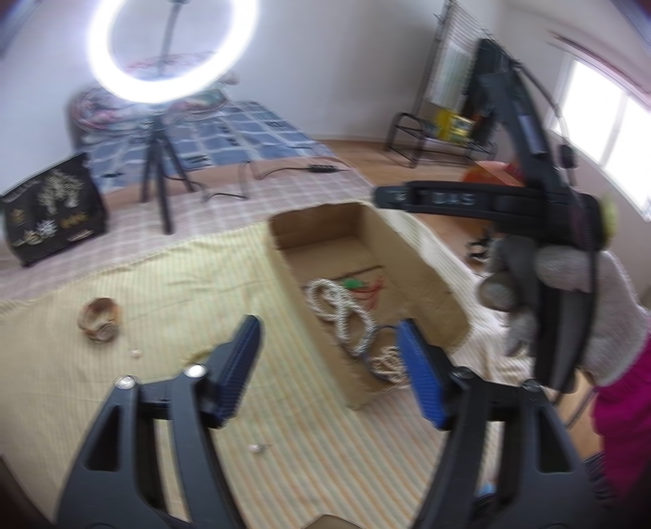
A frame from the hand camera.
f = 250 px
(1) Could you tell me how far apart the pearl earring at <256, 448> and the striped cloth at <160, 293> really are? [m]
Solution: 0.221 m.
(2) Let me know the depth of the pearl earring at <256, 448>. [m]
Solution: 0.185 m.
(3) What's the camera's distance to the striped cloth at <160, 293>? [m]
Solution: 0.280 m.
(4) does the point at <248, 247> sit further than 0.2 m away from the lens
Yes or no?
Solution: Yes.
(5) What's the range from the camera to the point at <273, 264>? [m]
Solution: 0.338 m.
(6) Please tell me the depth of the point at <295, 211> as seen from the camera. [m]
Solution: 0.350 m.
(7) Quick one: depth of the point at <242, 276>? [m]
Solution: 0.330 m.
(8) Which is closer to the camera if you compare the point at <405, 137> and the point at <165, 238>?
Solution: The point at <165, 238>.
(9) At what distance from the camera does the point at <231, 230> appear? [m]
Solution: 0.386 m.
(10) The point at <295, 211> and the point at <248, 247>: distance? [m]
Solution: 0.091 m.
